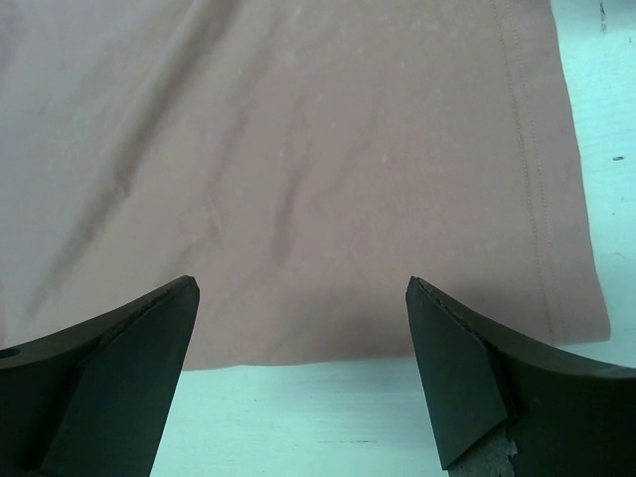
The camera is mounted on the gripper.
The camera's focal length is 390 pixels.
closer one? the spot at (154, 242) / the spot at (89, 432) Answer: The spot at (89, 432)
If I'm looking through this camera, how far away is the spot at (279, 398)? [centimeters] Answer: 25.6 cm
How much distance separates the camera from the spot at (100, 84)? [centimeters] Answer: 29.2 cm
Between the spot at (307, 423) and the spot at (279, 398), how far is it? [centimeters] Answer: 2.4 cm
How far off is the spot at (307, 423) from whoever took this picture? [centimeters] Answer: 25.1 cm
